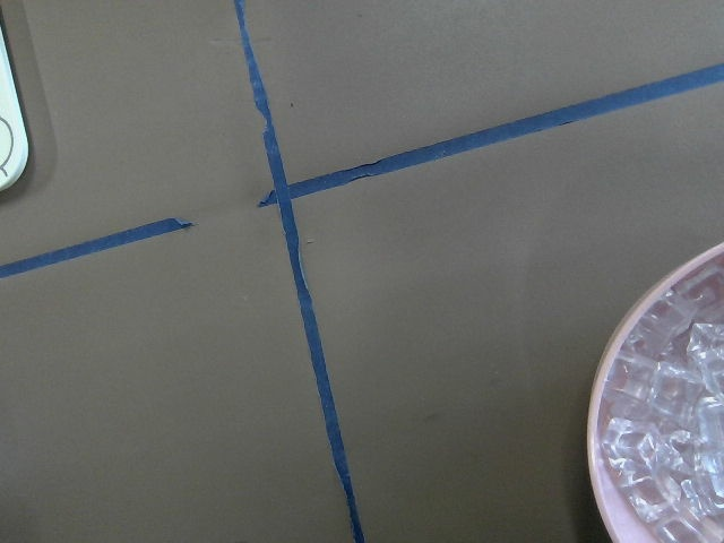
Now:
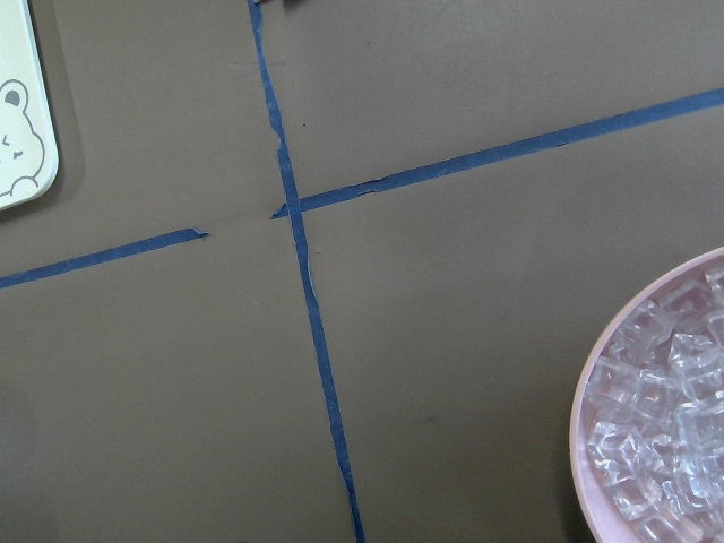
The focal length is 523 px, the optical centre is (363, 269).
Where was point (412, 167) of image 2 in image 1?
[408, 149]
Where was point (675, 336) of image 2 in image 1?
[695, 326]
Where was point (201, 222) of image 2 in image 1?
[184, 211]
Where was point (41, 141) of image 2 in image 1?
[9, 127]
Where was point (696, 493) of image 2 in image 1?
[719, 493]
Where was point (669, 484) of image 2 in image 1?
[689, 483]
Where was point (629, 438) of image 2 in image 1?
[648, 436]
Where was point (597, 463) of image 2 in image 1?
[612, 461]
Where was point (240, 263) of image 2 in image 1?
[226, 254]
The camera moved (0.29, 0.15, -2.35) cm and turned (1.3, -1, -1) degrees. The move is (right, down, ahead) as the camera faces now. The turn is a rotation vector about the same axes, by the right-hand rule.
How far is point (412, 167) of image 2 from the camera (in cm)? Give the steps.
In image 1: (408, 149)
Lens distortion: small
Corrected for the turn = (408, 149) rotated by (-1.3, 1, 1) degrees = (419, 162)
Shift in x = 419 - 412 = 7 px, too small to triangulate
Depth ≈ 37.0 cm
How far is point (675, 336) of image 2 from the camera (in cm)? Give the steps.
In image 1: (695, 326)
Lens distortion: small
Corrected for the turn = (695, 326) rotated by (-1.3, 1, 1) degrees = (708, 345)
Shift in x = 708 - 675 = 33 px
Pixels from centre = 708 - 363 = 345 px
Depth = (focal length · move right - pixels from centre · move ahead) / shift = (523 · 0.29 - 345 · (-2.35)) / 33 = (151.67 - (-810.75)) / 33 = 962.42 / 33 = 29.2 cm
